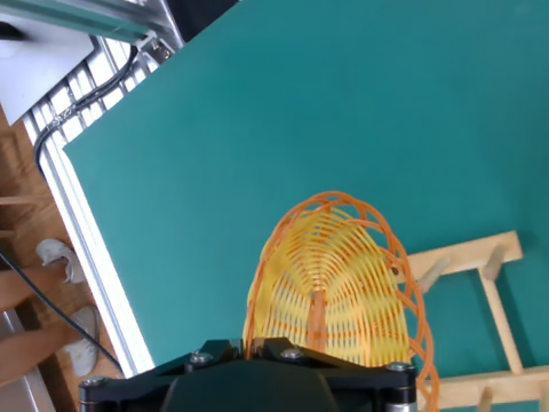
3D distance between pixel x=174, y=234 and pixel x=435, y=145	302 millimetres
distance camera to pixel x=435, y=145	450 millimetres
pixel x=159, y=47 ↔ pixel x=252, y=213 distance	208 millimetres
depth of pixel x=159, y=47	562 millimetres
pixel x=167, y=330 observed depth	610 millimetres
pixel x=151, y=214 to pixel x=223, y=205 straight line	103 millimetres
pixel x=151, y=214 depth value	605 millimetres
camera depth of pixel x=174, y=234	592 millimetres
